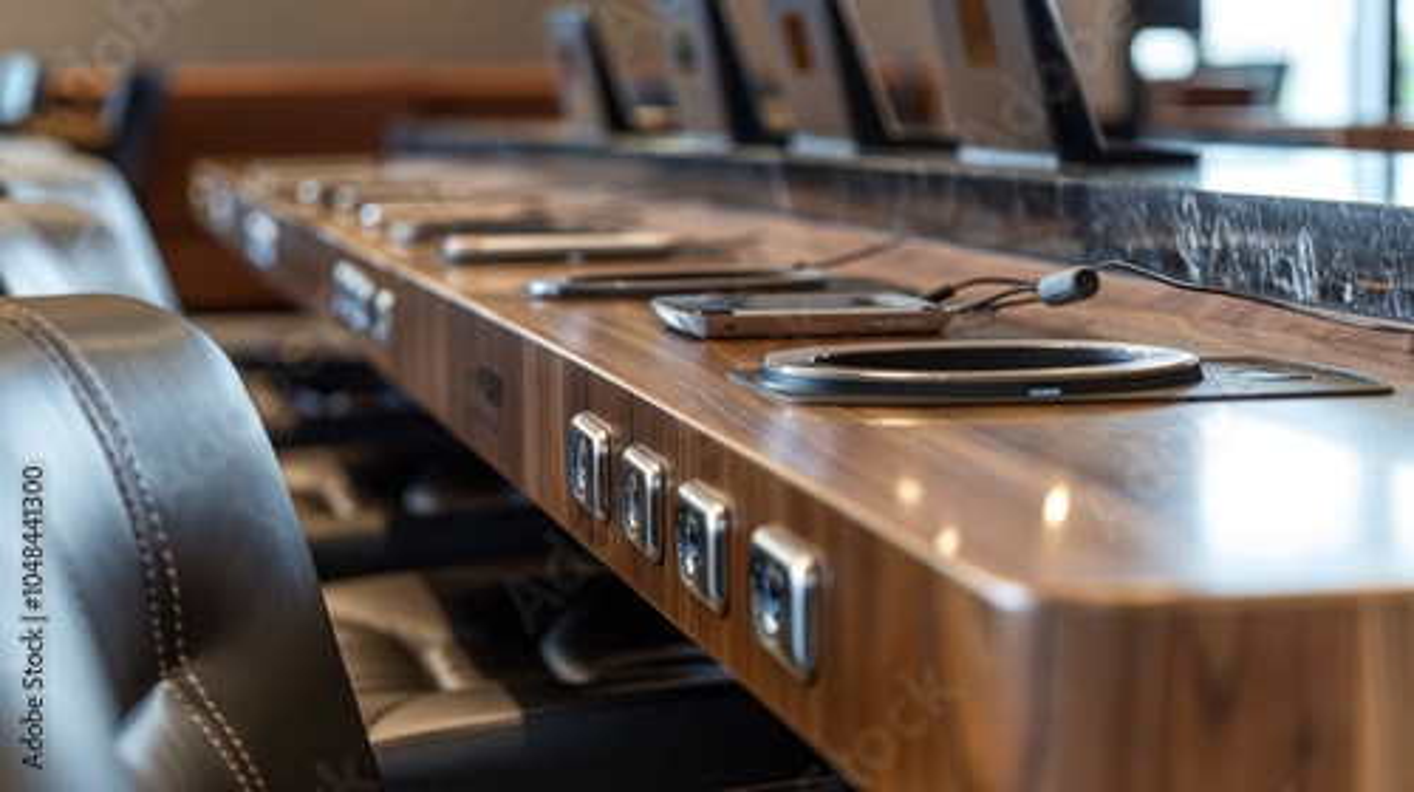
Let me check the distance from the circular charger mat at (1033, 374) to the outlet faceplate at (784, 598).
Answer: 0.176 m.
please estimate depth for the circular charger mat at (1033, 374)
Answer: 1.188 m.
I'd like the real length of the outlet faceplate at (784, 598), please.
Answer: 0.046 m.
